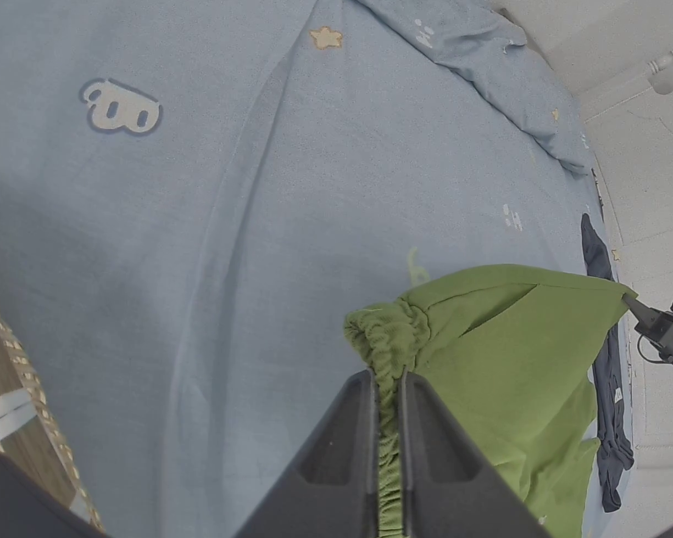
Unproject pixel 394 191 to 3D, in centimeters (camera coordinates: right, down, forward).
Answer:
(4.6, -6.2, 21.9)

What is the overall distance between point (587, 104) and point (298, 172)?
4.383 feet

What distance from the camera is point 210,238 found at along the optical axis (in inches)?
5.79

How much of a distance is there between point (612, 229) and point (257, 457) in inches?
44.77

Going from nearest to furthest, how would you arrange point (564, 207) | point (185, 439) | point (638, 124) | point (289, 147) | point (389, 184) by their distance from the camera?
point (185, 439) → point (289, 147) → point (389, 184) → point (564, 207) → point (638, 124)

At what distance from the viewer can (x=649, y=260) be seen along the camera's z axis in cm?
56.7

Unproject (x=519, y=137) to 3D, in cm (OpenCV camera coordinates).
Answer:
(32.9, -23.5, 41.2)

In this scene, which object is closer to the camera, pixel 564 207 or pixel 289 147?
pixel 289 147

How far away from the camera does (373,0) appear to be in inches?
10.01

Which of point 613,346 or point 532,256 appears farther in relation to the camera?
point 613,346

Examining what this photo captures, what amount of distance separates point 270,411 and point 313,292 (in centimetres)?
7.0

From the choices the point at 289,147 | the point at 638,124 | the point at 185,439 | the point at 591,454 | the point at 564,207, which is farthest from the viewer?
the point at 638,124

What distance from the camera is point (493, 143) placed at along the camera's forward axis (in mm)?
341

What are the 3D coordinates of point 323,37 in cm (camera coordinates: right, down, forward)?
(-2.0, -21.4, 21.5)

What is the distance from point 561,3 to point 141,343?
1.793 m

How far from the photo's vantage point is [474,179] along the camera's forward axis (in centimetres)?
28.9

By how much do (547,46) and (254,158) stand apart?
5.837ft

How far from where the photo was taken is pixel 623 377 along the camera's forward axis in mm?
518

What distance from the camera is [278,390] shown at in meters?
0.150

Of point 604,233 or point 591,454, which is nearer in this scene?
point 591,454

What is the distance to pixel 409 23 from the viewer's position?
277mm

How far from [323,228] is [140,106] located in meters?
0.135

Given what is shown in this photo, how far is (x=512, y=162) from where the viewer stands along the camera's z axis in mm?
363
